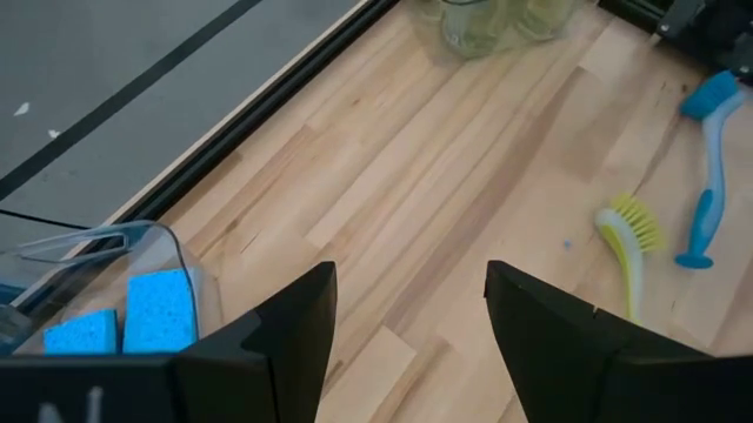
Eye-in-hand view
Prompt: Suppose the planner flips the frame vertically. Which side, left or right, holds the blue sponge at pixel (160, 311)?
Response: left

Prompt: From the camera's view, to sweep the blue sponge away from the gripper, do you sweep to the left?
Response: yes

